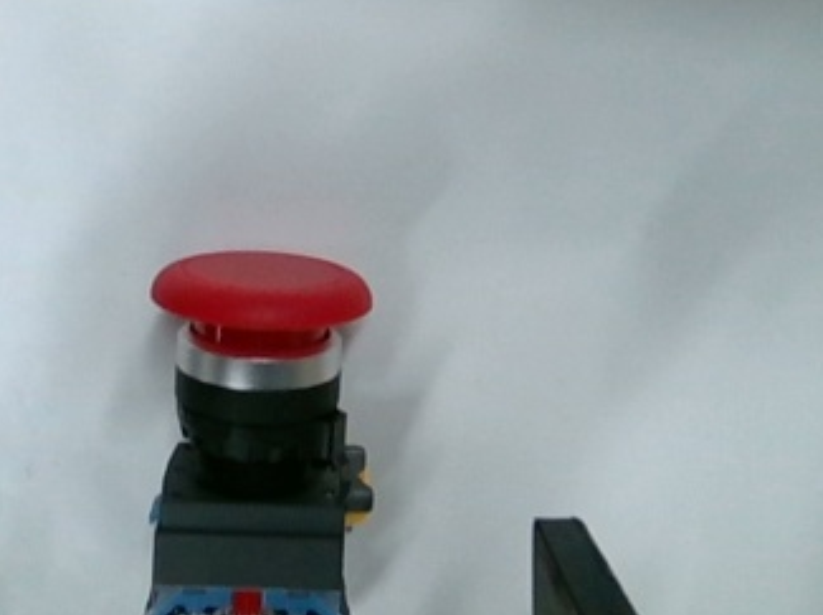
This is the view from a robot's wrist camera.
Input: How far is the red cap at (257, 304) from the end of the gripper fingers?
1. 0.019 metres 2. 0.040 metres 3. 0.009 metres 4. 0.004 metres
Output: 2. 0.040 metres
